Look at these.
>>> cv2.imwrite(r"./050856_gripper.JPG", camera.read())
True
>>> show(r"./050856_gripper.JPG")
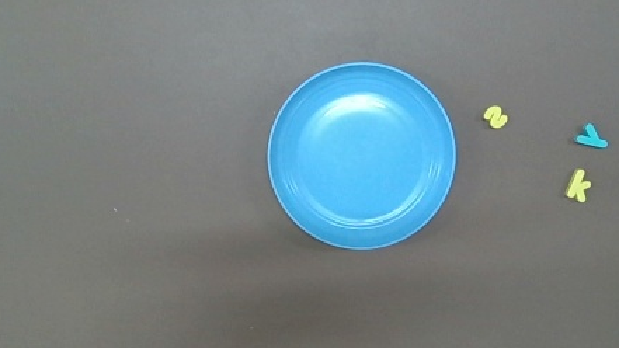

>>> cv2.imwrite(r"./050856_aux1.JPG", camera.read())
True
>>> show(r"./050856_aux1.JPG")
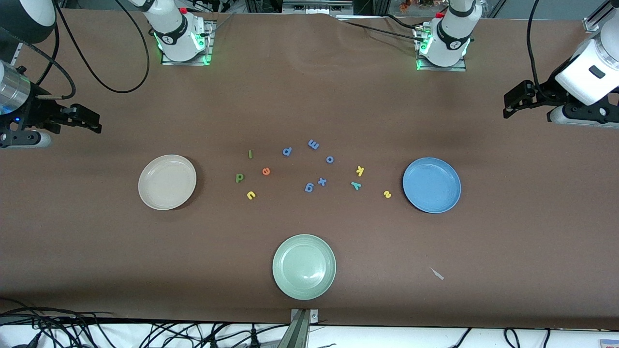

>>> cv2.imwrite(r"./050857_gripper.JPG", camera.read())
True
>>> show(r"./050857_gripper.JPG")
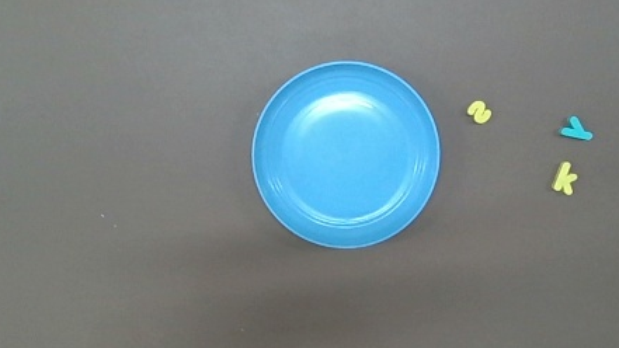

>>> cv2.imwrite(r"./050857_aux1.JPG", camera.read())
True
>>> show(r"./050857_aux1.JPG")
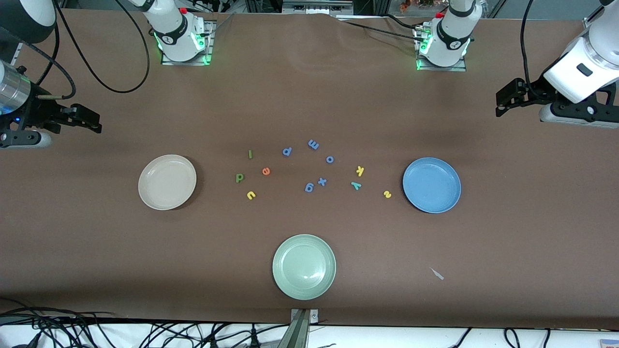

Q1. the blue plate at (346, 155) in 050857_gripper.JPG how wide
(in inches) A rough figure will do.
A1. around 8 inches

